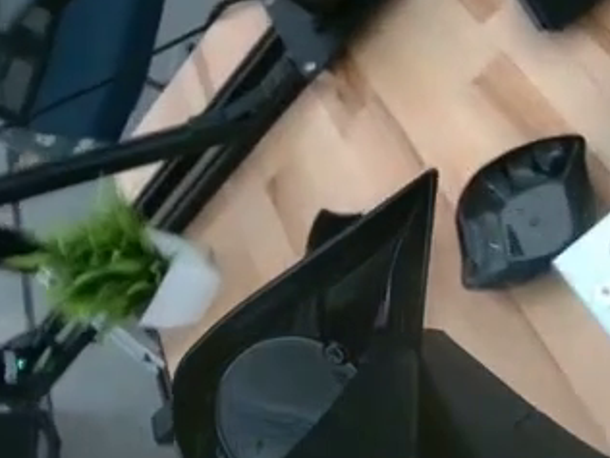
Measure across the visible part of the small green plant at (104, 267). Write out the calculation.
Actual span ≈ 8.7 cm
Edge pixels: (52, 299), (148, 242)
Span in pixels = √((148 − 52)² + (299 − 242)²) = 112 px
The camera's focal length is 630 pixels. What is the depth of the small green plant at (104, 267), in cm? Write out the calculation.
Distance = focal length × actual span ÷ span in pixels = 630 × 8.7 ÷ 112 = 48.9 cm
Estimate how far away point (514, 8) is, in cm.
43.4
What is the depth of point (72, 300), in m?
0.495
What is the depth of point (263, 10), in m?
0.617
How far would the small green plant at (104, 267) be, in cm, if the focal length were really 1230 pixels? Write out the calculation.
Distance = focal length × actual span ÷ span in pixels = 1230 × 8.7 ÷ 112 = 95.5 cm
